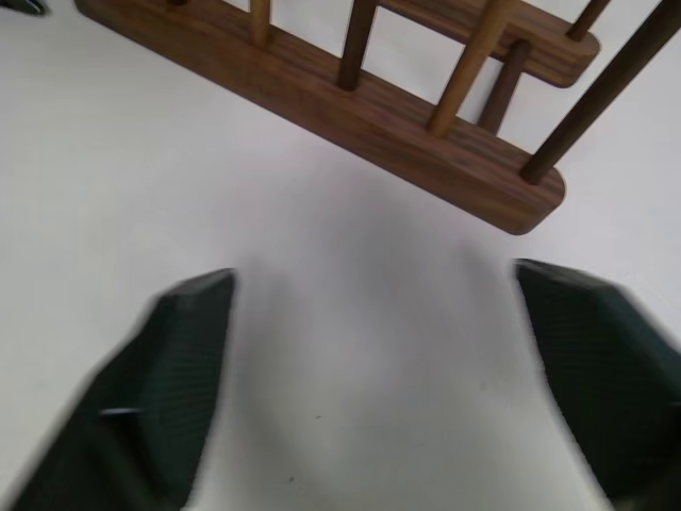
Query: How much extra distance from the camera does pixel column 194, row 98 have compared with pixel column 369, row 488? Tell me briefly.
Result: Roughly 58 mm.
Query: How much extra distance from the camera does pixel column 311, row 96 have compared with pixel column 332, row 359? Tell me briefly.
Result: Roughly 31 mm.
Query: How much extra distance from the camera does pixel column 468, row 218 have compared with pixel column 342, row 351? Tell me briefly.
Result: Roughly 35 mm.
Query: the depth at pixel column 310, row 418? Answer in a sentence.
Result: I'd say 113 mm.
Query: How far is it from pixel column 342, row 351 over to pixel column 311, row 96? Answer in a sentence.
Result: I'd say 92 mm.
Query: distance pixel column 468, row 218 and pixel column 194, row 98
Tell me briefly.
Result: 117 mm or so.
